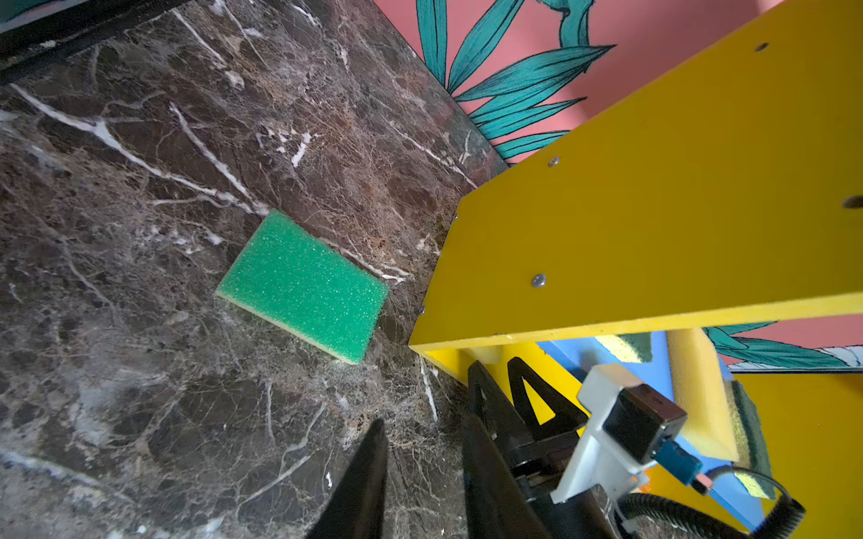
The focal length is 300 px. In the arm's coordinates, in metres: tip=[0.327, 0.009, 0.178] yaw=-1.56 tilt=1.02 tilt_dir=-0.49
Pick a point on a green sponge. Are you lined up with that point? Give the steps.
Green sponge: at (289, 279)
Spot straight below the gripper: (272, 410)
Offset right in the image ≈ -0.008 m, after correcting for the viewing angle (in raw pixels, the point is right of the landing spot)
Offset up in the image ≈ 0.084 m
Image right, in the arm's axes = (cos(yaw), sin(yaw)) = (cos(-1.56), sin(-1.56)) = (0.011, -1.000)
Image up, in the arm's axes = (-sin(yaw), cos(yaw)) = (1.000, 0.011)
Move = offset right × image right + offset up × image up = -0.008 × (0.011, -1.000) + 0.084 × (1.000, 0.011) = (0.084, 0.009) m
Goal = tip + move = (0.327, 0.009) + (0.084, 0.009) = (0.411, 0.018) m
Length of the move = √(0.084² + 0.009²) = 0.084 m
Lined up (within 0.02 m)? 0.084 ≥ 0.02, so no
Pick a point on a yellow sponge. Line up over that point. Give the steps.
Yellow sponge: at (696, 375)
Spot straight below the gripper: (272, 410)
Offset right in the image ≈ 0.344 m
Offset up in the image ≈ 0.023 m
Image right, in the arm's axes = (cos(yaw), sin(yaw)) = (cos(-1.56), sin(-1.56)) = (0.011, -1.000)
Image up, in the arm's axes = (-sin(yaw), cos(yaw)) = (1.000, 0.011)
Move = offset right × image right + offset up × image up = 0.344 × (0.011, -1.000) + 0.023 × (1.000, 0.011) = (0.027, -0.344) m
Goal = tip + move = (0.327, 0.009) + (0.027, -0.344) = (0.354, -0.335) m
Length of the move = √(0.027² + (-0.344)²) = 0.345 m
Already lined up (within 0.02 m)? 0.345 ≥ 0.02, so no
